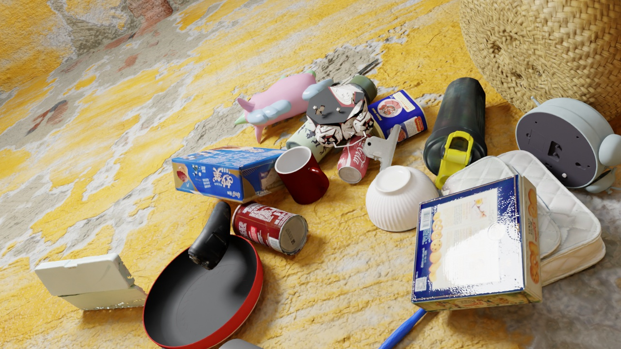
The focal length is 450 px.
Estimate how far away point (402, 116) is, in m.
0.83
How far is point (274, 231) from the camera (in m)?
0.73
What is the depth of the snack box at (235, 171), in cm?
88.2
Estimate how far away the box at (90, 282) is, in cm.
78.9
